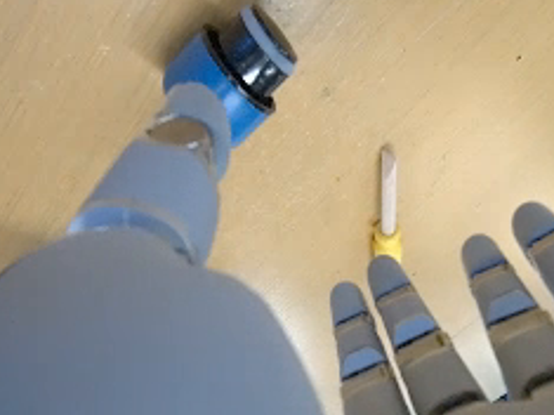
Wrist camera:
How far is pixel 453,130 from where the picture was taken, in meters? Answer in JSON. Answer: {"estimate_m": 0.378}
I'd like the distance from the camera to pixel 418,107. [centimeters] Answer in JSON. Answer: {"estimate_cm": 34.3}
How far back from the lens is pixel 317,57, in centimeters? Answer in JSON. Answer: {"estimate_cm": 28.3}
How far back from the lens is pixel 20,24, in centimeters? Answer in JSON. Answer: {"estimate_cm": 21.8}
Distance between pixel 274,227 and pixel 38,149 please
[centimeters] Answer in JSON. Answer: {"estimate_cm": 16.5}
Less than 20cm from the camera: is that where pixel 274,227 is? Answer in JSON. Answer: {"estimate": false}
